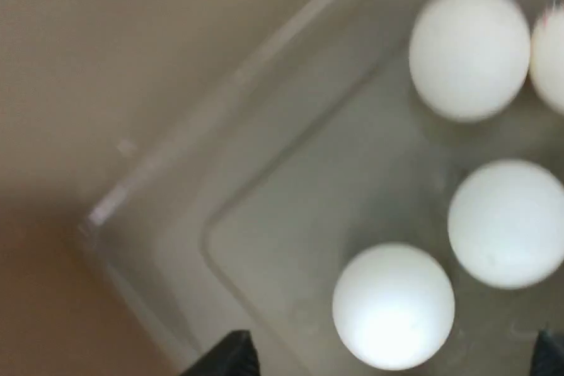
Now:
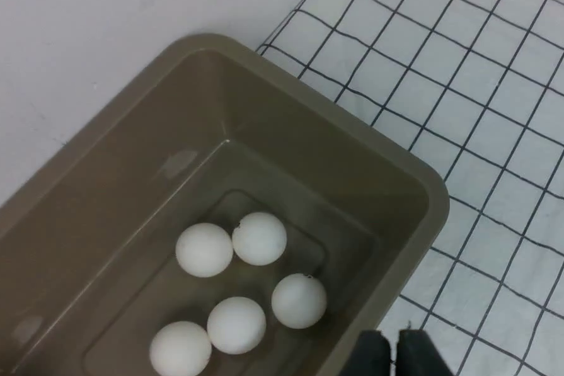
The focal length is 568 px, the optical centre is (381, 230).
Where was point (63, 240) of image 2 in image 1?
out of view
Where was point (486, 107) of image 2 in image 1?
out of view
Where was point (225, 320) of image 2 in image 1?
[507, 227]
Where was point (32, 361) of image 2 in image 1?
[108, 220]
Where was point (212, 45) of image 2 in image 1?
out of view
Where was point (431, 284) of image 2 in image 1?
out of view
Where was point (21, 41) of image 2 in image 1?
out of view
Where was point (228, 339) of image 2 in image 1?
[507, 269]
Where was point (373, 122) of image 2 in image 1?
out of view
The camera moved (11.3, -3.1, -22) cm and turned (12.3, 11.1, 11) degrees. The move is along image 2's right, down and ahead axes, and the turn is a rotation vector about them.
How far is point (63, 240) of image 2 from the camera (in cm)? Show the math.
Same point in image 1: out of view, so can't triangulate
Depth by eye ≈ 38.5 cm
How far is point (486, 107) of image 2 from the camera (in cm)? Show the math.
Same point in image 1: out of view, so can't triangulate
Depth by eye ≈ 50.9 cm
